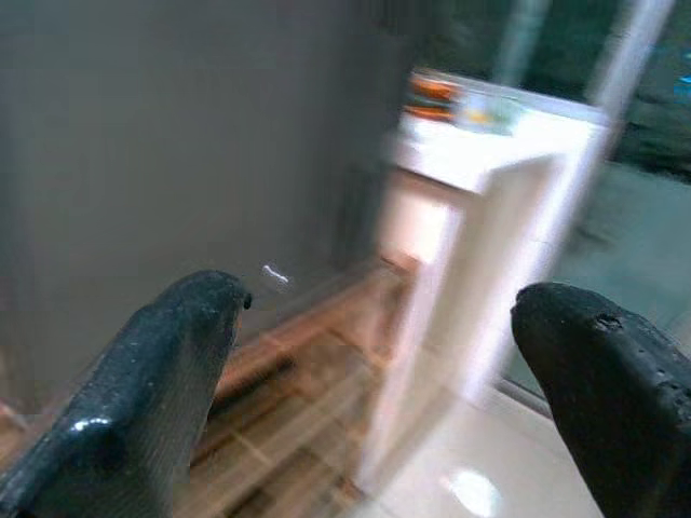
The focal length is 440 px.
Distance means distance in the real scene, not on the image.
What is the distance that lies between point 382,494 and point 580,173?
0.868m

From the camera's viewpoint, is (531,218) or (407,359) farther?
(531,218)

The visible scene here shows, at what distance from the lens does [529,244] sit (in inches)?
42.02

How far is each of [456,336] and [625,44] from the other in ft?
2.603

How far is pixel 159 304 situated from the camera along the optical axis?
0.075 meters

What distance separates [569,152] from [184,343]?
43.88 inches

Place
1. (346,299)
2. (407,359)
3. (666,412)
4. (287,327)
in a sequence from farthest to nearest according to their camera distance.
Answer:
(407,359) > (346,299) > (287,327) > (666,412)

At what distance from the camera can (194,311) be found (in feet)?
0.247

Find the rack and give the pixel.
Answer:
[313, 368]

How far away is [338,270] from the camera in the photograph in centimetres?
57.1

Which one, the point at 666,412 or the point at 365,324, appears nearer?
the point at 666,412

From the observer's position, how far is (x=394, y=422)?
36.50 inches

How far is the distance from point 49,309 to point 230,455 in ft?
1.091

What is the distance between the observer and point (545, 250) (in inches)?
42.24

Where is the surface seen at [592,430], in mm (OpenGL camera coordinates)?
(43, -30, -75)

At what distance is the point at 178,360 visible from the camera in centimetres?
6.7

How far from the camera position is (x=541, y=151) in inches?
38.89

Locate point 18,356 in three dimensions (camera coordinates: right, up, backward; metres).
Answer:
(-0.206, -0.065, -0.277)
